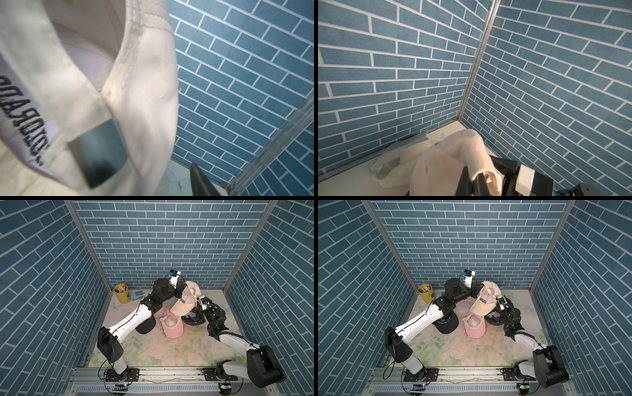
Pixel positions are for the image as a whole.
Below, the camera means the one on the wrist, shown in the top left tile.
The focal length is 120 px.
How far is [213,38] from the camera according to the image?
40.1 cm

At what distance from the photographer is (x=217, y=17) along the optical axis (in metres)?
0.39

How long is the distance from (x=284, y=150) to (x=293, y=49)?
0.31 meters

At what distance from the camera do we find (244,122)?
43.9cm

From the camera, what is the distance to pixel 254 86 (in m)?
0.40

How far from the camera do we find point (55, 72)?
5.3 centimetres

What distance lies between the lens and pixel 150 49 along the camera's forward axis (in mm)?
79

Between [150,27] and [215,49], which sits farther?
[215,49]

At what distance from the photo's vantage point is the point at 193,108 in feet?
1.54

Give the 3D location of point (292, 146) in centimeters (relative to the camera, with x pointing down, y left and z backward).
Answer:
(15.1, -45.4, -39.2)

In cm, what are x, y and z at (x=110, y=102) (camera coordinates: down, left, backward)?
(0.3, 2.7, -6.6)

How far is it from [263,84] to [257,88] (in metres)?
0.02

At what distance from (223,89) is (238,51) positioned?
0.12 metres

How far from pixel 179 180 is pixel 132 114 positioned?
18.47 inches

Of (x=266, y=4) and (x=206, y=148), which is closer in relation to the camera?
(x=266, y=4)

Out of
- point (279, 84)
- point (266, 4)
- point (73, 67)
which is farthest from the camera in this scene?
point (279, 84)

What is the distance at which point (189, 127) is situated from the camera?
0.49m
